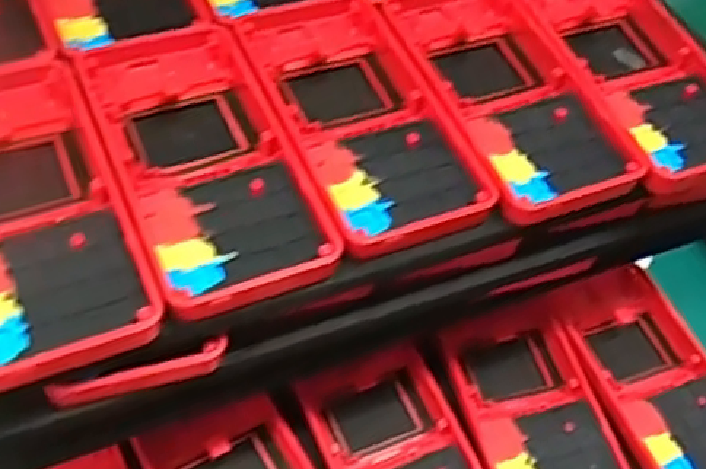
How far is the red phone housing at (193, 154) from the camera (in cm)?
31.9
